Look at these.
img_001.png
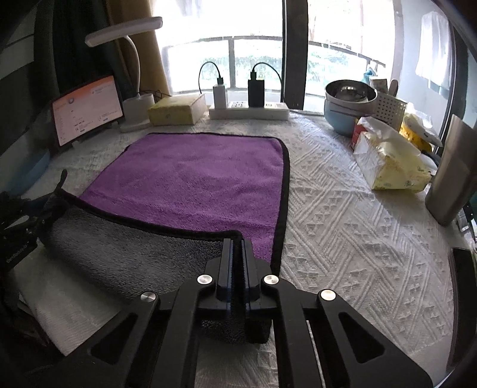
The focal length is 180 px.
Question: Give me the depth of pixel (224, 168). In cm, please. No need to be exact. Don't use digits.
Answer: Twenty-four centimetres

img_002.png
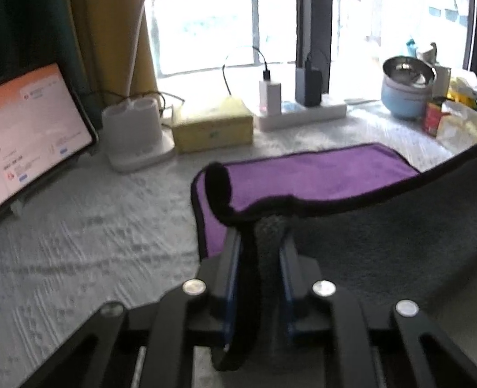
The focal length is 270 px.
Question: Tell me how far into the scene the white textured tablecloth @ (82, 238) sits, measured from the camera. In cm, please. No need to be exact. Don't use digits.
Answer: Twenty-six centimetres

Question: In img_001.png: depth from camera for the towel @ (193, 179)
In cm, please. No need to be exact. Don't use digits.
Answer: Twenty-three centimetres

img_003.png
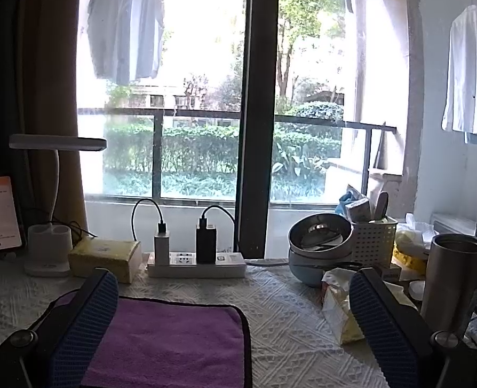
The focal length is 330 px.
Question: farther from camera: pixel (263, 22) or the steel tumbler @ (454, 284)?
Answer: Pixel (263, 22)

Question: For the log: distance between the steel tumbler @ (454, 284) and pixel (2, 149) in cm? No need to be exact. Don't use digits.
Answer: Eighty-five centimetres

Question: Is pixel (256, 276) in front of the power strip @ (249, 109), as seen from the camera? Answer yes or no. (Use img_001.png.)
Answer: Yes

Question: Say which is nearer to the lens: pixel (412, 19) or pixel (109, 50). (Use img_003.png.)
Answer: Pixel (109, 50)

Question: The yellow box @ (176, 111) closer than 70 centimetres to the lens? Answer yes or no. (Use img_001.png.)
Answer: Yes

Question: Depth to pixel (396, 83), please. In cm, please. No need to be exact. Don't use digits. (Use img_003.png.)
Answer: Ninety-nine centimetres

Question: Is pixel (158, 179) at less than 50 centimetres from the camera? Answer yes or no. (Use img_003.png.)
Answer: No

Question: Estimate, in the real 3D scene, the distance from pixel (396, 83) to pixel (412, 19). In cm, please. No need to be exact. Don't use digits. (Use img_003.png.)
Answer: Twenty-six centimetres

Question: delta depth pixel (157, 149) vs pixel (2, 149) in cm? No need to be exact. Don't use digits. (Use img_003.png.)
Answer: Twenty-three centimetres

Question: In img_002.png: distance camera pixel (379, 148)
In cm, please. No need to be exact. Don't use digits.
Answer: Thirty-seven centimetres

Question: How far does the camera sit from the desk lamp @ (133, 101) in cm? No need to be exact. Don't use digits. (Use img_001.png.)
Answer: Thirty-nine centimetres

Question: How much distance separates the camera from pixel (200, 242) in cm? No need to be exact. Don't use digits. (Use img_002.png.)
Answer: Twenty-five centimetres

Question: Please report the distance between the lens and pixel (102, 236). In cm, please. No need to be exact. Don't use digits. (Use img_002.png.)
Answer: Twenty-six centimetres

